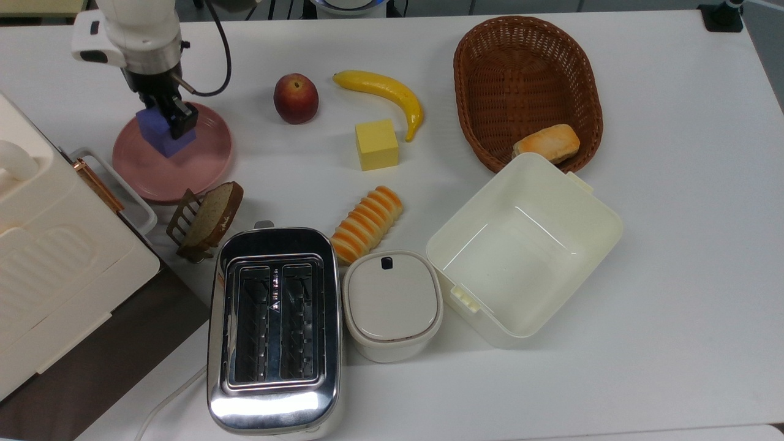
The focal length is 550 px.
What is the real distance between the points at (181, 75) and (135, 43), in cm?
11.7
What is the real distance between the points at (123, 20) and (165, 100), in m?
0.174
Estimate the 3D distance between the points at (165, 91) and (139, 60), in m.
0.079
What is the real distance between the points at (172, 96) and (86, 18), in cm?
13.8
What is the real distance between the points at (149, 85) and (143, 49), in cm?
8.0
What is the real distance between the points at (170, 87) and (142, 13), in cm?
15.4
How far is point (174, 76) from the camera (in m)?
0.741
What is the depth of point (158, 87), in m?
0.737
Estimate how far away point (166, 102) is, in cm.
77.9
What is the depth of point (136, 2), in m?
0.592
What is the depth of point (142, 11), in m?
0.605
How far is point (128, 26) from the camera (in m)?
0.623
